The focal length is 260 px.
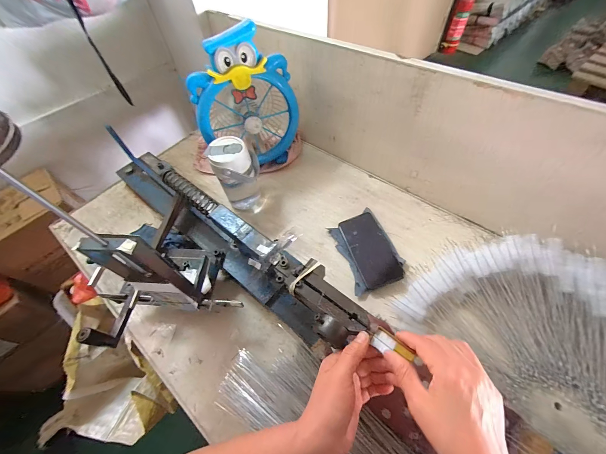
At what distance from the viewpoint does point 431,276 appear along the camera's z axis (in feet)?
1.577

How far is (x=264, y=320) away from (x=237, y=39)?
523 millimetres

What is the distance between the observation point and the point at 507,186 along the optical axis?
0.472 metres

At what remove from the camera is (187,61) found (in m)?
0.977

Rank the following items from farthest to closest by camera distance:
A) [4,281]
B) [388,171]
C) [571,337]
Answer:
[4,281], [388,171], [571,337]

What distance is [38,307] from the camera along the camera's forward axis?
88.1cm

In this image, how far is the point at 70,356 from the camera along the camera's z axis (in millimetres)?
491

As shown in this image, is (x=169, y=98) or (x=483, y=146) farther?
(x=169, y=98)

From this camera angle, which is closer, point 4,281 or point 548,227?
point 548,227

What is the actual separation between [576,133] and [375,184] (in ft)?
1.130

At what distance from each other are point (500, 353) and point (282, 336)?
1.173 ft

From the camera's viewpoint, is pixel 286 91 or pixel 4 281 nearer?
pixel 286 91

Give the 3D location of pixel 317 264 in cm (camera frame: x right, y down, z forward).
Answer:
(2.0, 5.2, 36.0)

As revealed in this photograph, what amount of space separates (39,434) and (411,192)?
1524 millimetres

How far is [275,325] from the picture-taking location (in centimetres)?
48.4

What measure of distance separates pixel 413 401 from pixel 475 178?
0.428 meters

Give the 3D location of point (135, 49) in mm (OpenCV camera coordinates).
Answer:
(-540, -573, 844)

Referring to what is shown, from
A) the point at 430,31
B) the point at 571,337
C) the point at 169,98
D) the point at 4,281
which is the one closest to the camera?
the point at 571,337

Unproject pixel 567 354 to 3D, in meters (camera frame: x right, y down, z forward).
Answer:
(0.406, 0.195, 0.402)

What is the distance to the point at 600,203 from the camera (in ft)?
1.310

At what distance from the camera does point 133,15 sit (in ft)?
2.559

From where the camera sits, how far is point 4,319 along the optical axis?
82.7 cm

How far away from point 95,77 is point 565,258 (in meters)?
1.253
